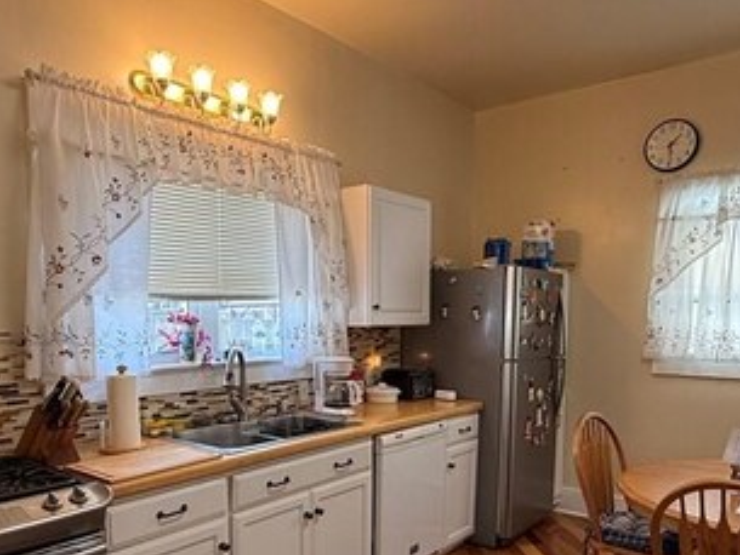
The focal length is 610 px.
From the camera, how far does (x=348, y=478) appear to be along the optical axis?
8.48 feet

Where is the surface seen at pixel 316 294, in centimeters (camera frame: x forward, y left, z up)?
(316, 27, -12)

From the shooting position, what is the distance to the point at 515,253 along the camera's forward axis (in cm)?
436

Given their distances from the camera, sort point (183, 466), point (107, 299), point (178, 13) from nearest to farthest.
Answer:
point (183, 466)
point (107, 299)
point (178, 13)

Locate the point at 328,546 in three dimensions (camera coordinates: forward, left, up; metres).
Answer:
(2.47, 0.18, -1.17)

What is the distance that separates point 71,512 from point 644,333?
3435mm

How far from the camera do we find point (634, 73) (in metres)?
4.05

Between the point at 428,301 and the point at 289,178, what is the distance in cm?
115

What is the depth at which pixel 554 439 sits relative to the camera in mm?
3886

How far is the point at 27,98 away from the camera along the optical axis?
88.0 inches

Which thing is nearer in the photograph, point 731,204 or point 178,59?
point 178,59

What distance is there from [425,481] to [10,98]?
2388mm

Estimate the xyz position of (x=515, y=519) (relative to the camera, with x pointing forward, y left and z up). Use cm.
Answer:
(346, -87, -146)

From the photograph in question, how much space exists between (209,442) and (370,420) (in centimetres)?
75

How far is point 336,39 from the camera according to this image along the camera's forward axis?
3595 mm

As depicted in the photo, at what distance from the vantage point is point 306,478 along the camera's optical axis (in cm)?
238

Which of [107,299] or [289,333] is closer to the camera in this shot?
[107,299]

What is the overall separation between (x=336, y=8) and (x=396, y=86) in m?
0.85

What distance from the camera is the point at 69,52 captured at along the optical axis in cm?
241

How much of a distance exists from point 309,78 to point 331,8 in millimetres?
342

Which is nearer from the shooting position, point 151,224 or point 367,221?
point 151,224

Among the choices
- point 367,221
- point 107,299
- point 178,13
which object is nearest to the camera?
point 107,299

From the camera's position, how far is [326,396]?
3.13m
